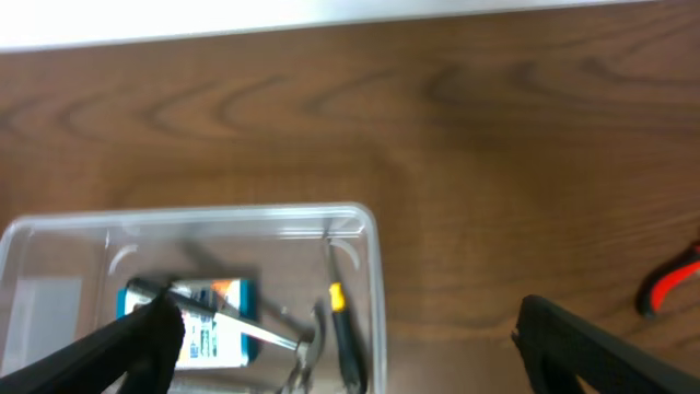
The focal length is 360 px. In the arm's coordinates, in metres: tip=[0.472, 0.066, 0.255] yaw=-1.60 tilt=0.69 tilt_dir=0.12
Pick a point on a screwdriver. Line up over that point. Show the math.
Screwdriver: at (353, 371)
Going straight down, the gripper lands at: (376, 301)
Error right in the picture: about -0.025 m
Error up in the picture: about -0.066 m
Picture right, in the arm's axes = (cos(yaw), sin(yaw)) = (cos(-1.60), sin(-1.60)) = (-0.029, -1.000)
Picture up, in the arm's axes = (-sin(yaw), cos(yaw)) = (1.000, -0.029)
Move = error right * picture right + error up * picture up = -0.025 * (-0.029, -1.000) + (-0.066) * (1.000, -0.029) = (-0.065, 0.027) m
New position = tip + move = (0.472, 0.066) + (-0.065, 0.027) = (0.407, 0.093) m
Length of the move = sqrt((-0.065)^2 + 0.027^2) = 0.070 m
Lined up already (within 0.02 m)? 0.070 >= 0.02, so no
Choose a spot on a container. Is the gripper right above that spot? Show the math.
Container: at (71, 255)
Going straight down, the gripper lands at: (376, 301)
Error right in the picture: about -0.312 m
Error up in the picture: about 0.039 m
Picture right, in the arm's axes = (cos(yaw), sin(yaw)) = (cos(-1.60), sin(-1.60)) = (-0.029, -1.000)
Picture up, in the arm's axes = (-sin(yaw), cos(yaw)) = (1.000, -0.029)
Move = error right * picture right + error up * picture up = -0.312 * (-0.029, -1.000) + 0.039 * (1.000, -0.029) = (0.048, 0.311) m
New position = tip + move = (0.472, 0.066) + (0.048, 0.311) = (0.520, 0.377) m
Length of the move = sqrt(0.048^2 + 0.311^2) = 0.315 m
Lined up (within 0.02 m)? 0.315 >= 0.02, so no
